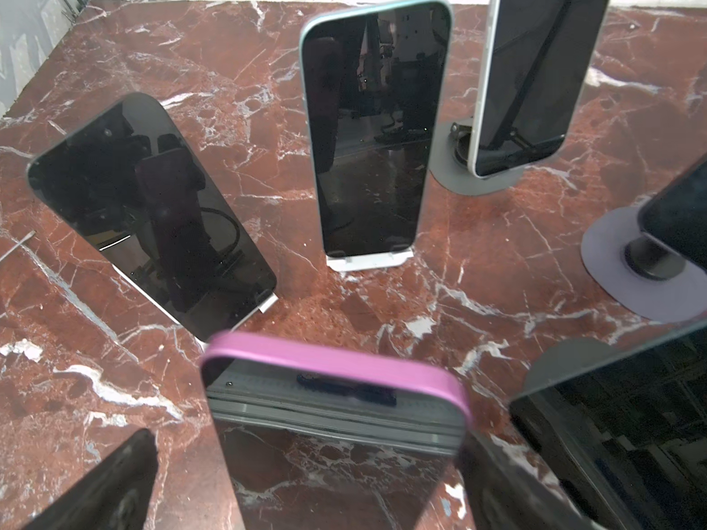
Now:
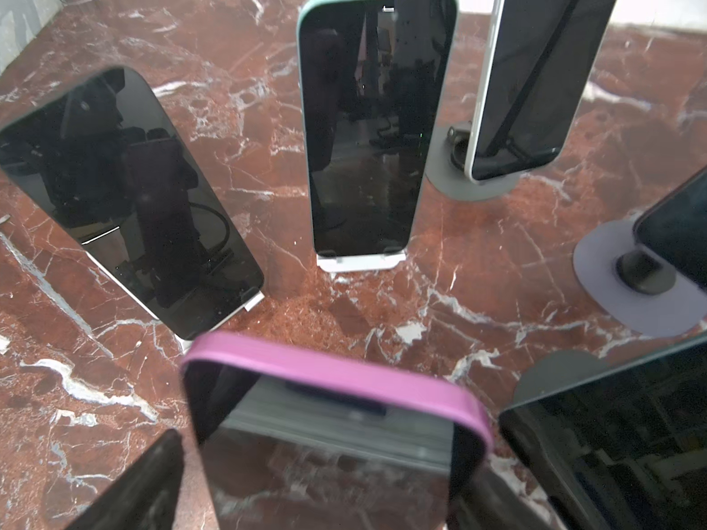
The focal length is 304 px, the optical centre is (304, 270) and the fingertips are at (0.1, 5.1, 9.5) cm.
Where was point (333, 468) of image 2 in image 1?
[347, 457]
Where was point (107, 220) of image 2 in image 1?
[122, 228]
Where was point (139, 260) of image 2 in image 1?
[151, 263]
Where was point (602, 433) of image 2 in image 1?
[625, 420]
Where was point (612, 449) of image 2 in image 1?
[635, 435]
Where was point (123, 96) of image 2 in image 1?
[137, 115]
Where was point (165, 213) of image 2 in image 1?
[179, 222]
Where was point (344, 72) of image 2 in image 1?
[345, 80]
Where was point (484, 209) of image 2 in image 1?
[489, 202]
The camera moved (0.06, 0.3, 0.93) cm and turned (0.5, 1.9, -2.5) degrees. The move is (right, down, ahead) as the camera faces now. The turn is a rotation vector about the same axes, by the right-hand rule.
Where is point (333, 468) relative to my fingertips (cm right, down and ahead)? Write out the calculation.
Same point in image 1: (347, 457)
Lens distortion: small
Without the rotation = (347, 457) rotated by (-0.5, -1.9, 2.5) degrees = (329, 461)
Shift in y = 461 - 468 = -7 px, too small to triangulate
Depth ≈ 7.6 cm
Right of the camera ≈ 0.7 cm
Down from the camera ≈ 4.6 cm
Offset = (right, down, depth) - fingertips = (0.7, 4.6, 7.6) - (0.1, 5.1, 9.5) = (0.6, -0.5, -1.9) cm
Between the fingers? maybe
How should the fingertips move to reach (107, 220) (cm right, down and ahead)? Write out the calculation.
Same point in image 1: (122, 228)
Lens distortion: small, but non-square pixels can throw off triangulation
Depth ≈ 15.7 cm
Right of the camera ≈ -10.2 cm
Down from the camera ≈ -2.4 cm
Offset = (right, down, depth) - fingertips = (-10.2, -2.4, 15.7) - (0.1, 5.1, 9.5) = (-10.3, -7.5, 6.2) cm
Between the fingers? no
